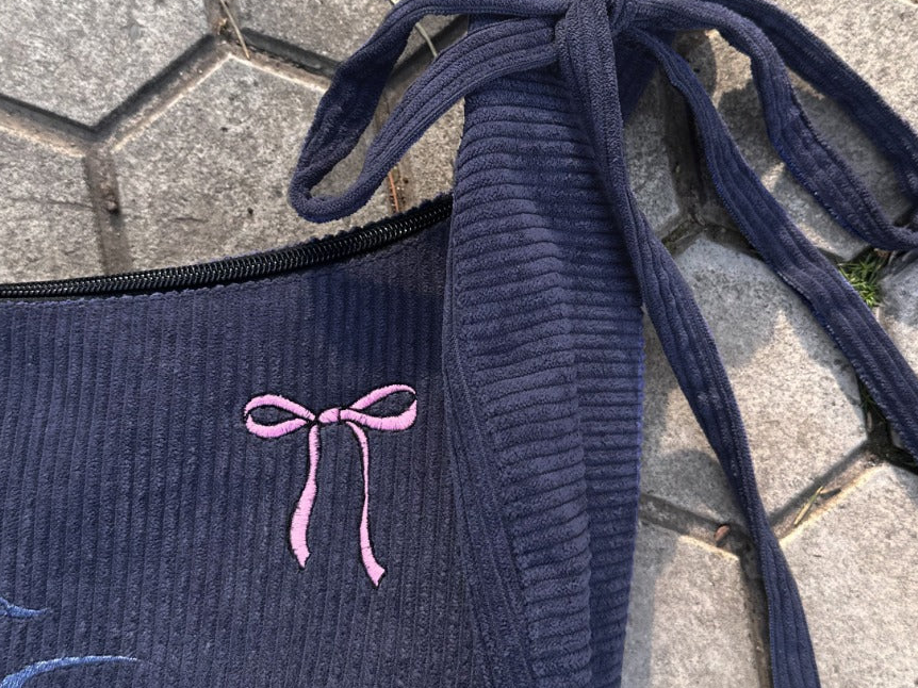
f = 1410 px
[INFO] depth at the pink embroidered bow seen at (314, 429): 0.390 meters.
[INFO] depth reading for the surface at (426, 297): 0.399 meters.
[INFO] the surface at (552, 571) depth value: 0.361 meters.
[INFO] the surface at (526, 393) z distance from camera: 0.366 meters.
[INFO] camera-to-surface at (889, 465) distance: 0.463 meters.
